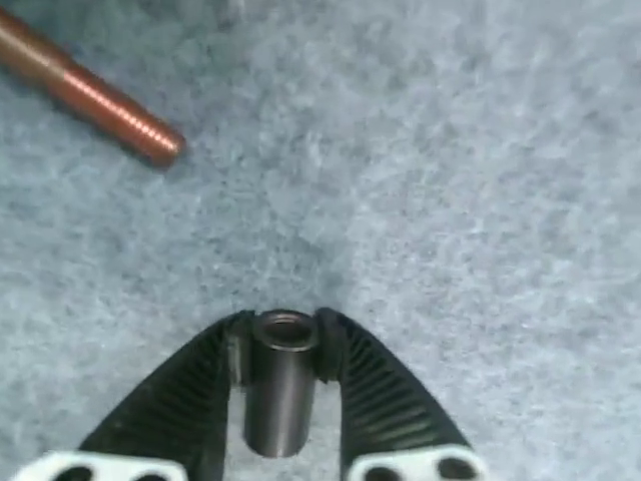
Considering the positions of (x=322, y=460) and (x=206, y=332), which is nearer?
(x=206, y=332)

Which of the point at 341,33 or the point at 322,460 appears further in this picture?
the point at 322,460

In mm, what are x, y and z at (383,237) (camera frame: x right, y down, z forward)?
(14, -1, 113)

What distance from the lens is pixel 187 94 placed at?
3.98 inches

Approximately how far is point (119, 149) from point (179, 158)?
0.014 metres

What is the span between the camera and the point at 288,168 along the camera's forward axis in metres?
0.107

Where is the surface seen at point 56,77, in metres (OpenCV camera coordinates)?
(-0.056, -0.034, 0.093)

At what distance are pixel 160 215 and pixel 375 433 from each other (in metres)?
0.071

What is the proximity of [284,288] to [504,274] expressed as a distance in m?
0.057

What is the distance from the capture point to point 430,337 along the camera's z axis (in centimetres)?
12.4

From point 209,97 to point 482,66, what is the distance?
6.0 cm

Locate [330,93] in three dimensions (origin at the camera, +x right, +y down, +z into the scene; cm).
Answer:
(0.1, -3.3, 10.1)

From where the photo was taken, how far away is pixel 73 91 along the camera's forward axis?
94 mm

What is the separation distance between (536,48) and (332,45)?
4.4 cm

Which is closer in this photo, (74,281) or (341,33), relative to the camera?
(341,33)

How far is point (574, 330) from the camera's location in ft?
0.399

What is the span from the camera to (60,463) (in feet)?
0.232

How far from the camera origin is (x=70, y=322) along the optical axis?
124 mm

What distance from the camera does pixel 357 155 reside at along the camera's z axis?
10.6 centimetres

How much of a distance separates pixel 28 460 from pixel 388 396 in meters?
0.124

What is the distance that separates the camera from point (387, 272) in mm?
117
